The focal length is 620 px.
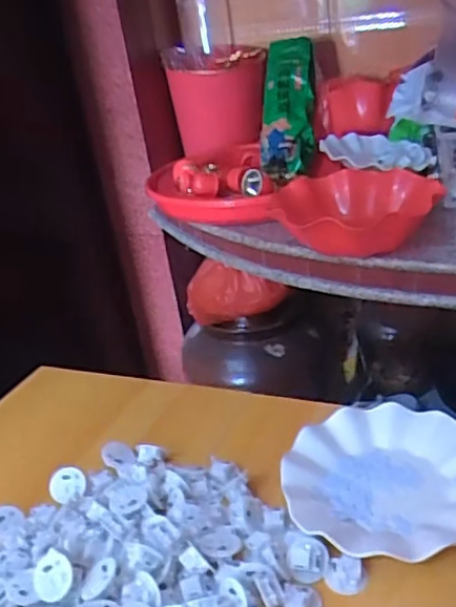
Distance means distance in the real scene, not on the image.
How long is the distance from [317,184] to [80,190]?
1.726ft

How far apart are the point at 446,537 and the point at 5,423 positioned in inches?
19.24

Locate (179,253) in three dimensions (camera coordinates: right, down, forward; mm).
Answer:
(-99, -102, 1284)

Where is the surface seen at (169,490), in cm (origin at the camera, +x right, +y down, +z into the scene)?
(-5.2, 16.9, 56.4)

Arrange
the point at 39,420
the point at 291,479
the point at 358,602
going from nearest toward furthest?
the point at 358,602 → the point at 291,479 → the point at 39,420

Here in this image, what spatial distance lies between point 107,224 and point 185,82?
1.047 ft

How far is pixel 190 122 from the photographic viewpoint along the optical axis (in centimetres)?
129.2

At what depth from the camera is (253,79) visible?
1199 millimetres

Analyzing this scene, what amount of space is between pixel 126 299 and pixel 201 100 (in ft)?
1.579

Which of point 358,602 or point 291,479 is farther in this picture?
point 291,479

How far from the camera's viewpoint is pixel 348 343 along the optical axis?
1408mm

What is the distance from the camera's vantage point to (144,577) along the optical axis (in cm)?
46.1

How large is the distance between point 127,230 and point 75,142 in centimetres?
20.8

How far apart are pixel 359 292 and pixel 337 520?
1.227 feet

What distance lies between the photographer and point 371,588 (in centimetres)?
45.9

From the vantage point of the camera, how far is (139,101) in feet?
4.021

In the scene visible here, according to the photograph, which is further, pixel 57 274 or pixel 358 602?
pixel 57 274

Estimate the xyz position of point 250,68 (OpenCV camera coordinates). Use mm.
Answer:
(43, -439, 1170)

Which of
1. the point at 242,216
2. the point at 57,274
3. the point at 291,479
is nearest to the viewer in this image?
the point at 291,479

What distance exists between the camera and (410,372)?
4.373 feet

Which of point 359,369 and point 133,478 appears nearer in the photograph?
point 133,478

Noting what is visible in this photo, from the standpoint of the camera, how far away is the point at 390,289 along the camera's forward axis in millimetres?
793

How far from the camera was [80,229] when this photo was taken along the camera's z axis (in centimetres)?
127.2
